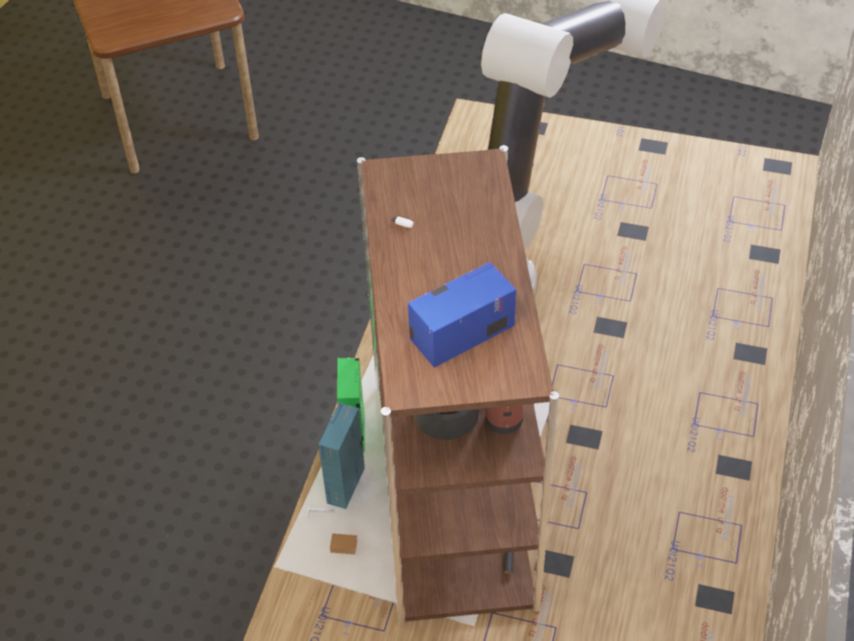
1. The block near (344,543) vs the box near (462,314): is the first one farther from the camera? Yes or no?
Yes.
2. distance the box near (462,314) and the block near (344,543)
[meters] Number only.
0.64
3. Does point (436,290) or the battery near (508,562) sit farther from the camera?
battery near (508,562)
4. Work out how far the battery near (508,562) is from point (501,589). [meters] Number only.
0.04
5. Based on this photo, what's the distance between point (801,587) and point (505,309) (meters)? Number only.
0.53
